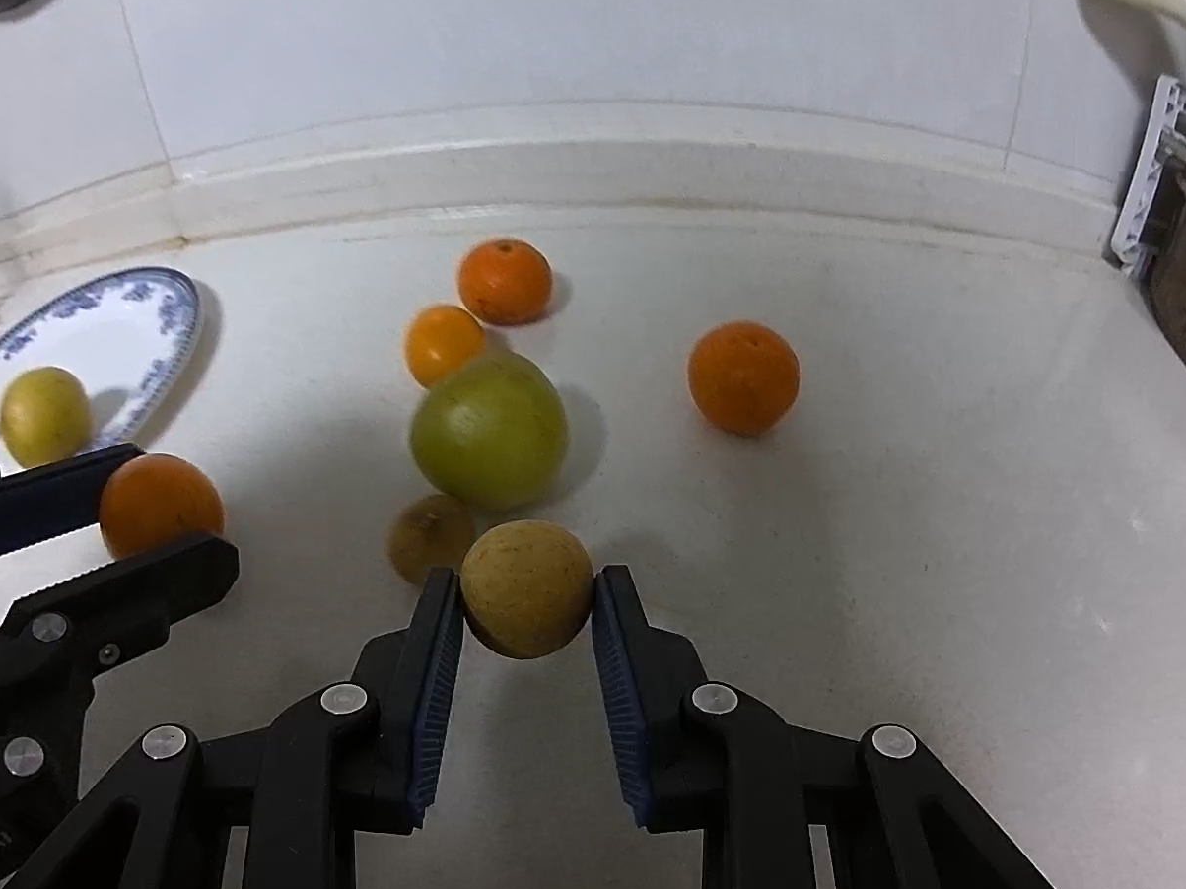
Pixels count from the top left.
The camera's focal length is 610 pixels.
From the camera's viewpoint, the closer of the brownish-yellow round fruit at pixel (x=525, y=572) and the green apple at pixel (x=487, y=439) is the brownish-yellow round fruit.
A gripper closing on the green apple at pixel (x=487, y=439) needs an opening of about 45 mm.
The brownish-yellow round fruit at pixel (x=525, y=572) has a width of 24 mm.
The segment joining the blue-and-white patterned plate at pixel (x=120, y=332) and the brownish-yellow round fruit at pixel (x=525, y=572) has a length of 314 mm.
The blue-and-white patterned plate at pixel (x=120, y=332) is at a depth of 296 mm.
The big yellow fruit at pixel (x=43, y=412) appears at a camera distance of 201 mm.
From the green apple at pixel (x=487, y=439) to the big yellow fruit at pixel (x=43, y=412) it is 199 mm.
